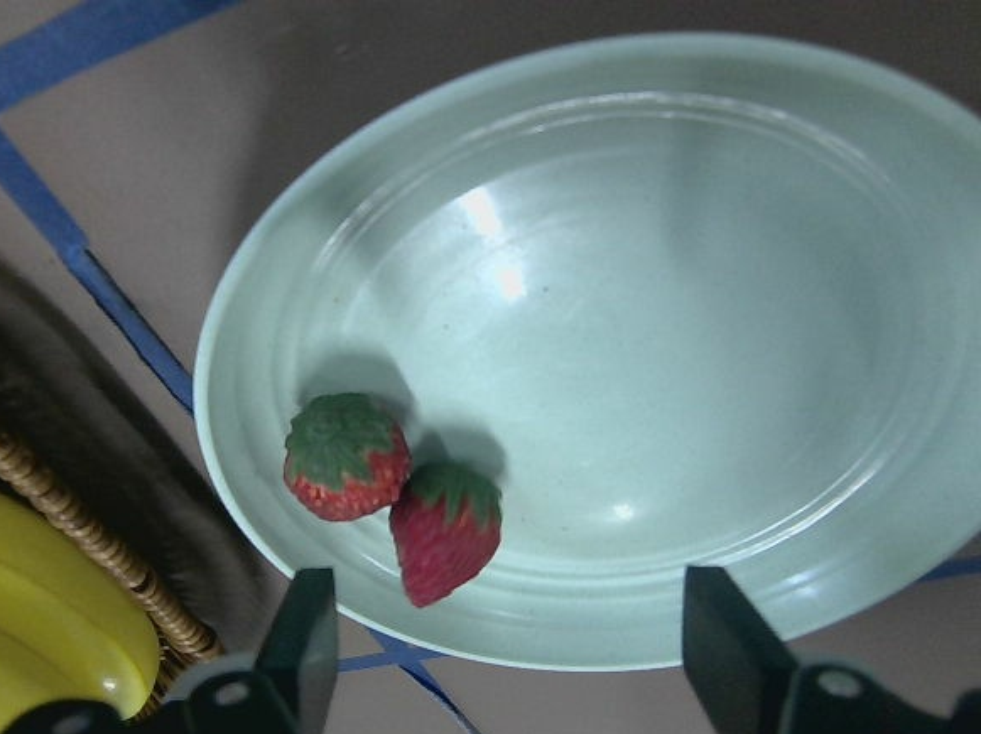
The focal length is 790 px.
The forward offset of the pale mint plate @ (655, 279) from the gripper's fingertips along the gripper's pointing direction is 2.8 cm.
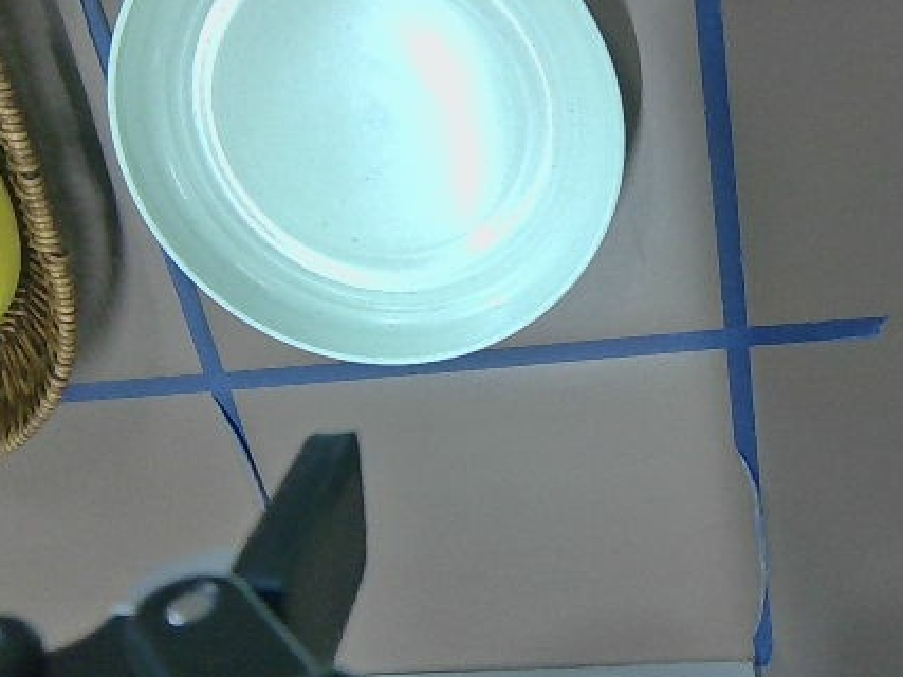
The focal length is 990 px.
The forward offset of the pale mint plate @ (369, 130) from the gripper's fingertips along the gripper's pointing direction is 24.0 cm.
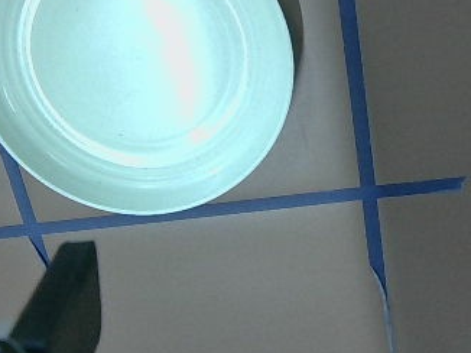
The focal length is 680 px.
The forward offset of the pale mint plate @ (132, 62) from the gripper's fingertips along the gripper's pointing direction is 26.4 cm.
